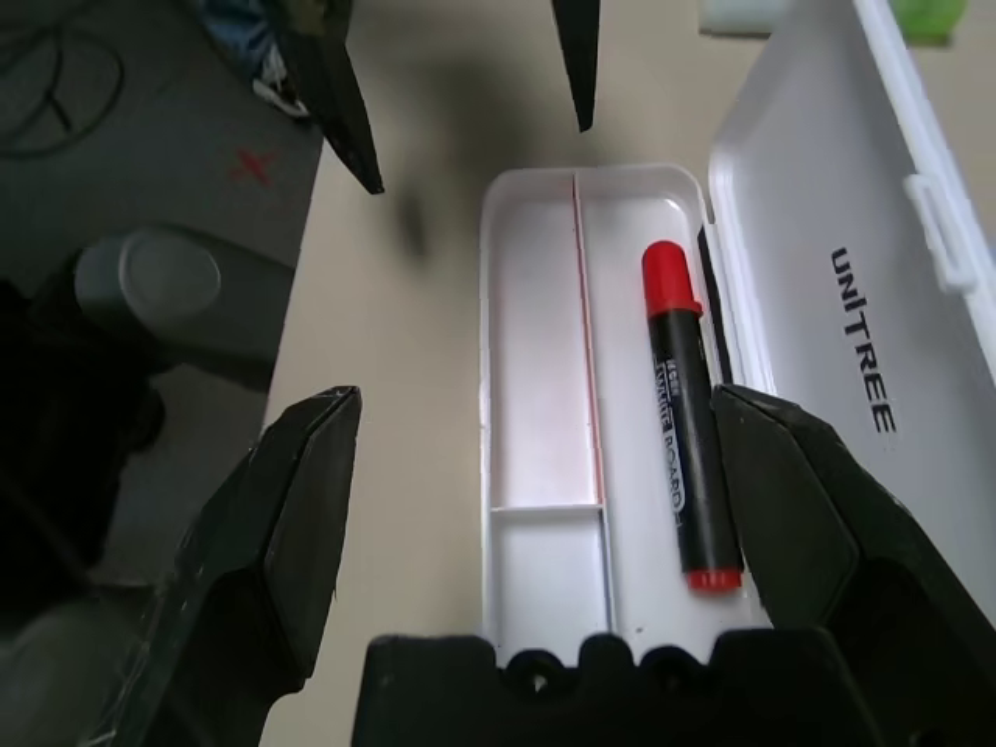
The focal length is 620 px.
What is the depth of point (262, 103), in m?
1.292
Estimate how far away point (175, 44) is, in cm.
138.7
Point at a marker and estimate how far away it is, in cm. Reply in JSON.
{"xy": [696, 483], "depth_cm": 18.9}
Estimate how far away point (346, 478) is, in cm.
11.2
